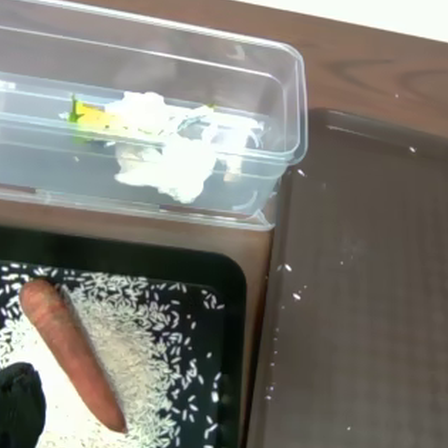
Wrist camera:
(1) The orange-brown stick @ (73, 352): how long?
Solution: around 12.1cm
